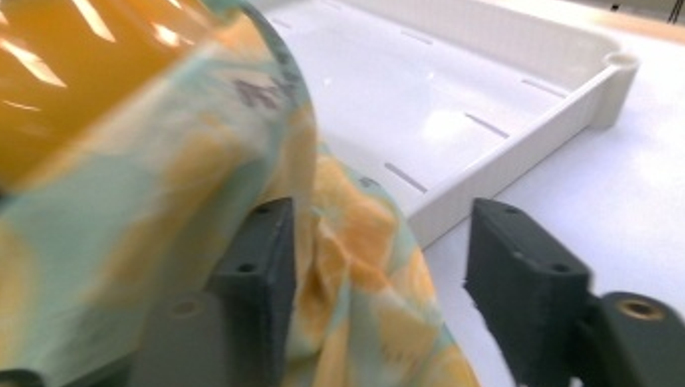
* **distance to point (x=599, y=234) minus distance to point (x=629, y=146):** -38 millimeters.
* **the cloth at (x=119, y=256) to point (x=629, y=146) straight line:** 246 millimeters.
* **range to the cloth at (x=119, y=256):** 86 millimeters.
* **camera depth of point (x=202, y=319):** 61 millimeters.
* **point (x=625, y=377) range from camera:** 54 millimeters.
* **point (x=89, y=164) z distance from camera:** 85 millimeters.
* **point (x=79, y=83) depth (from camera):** 89 millimeters.
